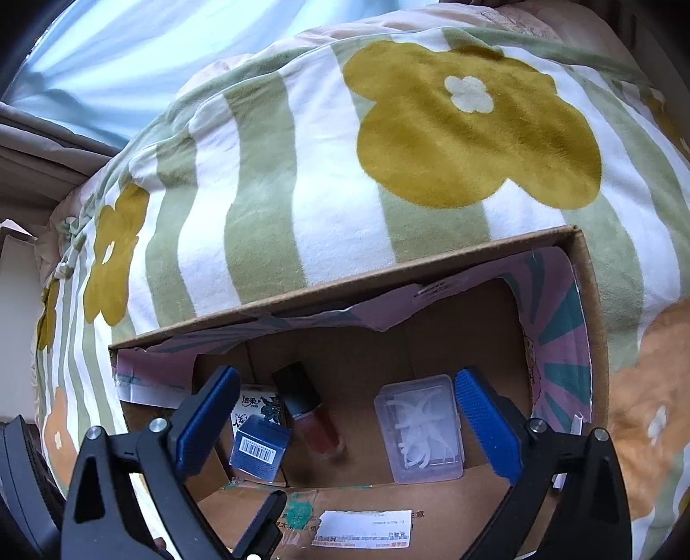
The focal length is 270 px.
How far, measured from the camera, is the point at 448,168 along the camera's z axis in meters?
0.17

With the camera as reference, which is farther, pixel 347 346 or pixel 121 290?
pixel 121 290

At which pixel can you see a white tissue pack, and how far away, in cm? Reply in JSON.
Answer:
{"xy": [255, 407], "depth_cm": 19.3}

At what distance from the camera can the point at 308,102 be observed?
0.24m

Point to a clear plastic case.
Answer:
(421, 435)

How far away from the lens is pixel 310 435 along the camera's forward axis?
0.601ft

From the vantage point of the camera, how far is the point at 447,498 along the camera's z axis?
12.8cm

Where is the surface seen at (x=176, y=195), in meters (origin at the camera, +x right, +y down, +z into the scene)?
(-0.227, -0.133, 0.284)

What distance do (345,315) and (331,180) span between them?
0.450 ft

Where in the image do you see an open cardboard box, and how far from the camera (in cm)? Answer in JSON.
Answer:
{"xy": [388, 276], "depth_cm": 9.1}

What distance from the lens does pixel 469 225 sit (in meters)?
0.16

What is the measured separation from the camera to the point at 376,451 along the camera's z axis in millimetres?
181

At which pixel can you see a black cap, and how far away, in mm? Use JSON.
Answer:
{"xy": [297, 387], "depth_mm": 192}

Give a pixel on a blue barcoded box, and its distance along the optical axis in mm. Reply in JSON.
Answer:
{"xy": [259, 448], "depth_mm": 157}

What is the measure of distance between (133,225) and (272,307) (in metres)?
0.39

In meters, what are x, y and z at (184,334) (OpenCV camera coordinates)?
(-0.092, 0.023, 0.130)

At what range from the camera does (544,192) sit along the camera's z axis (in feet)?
0.50

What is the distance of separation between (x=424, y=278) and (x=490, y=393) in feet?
0.17

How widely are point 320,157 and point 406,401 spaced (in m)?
0.22

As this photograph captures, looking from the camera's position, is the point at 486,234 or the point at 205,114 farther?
the point at 205,114

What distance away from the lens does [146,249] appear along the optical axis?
0.857 ft

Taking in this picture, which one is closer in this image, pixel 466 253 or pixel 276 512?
pixel 466 253
